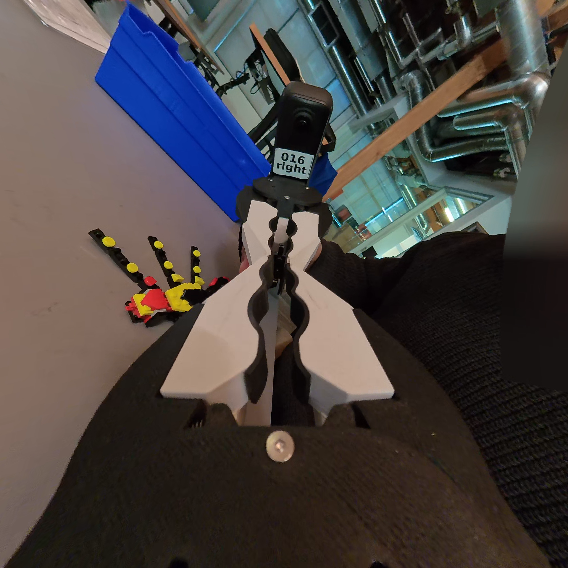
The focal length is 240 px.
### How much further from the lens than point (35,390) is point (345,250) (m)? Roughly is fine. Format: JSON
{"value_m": 4.5}

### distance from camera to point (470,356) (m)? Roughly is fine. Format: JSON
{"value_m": 0.2}

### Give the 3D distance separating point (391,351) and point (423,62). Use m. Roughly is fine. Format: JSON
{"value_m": 4.4}

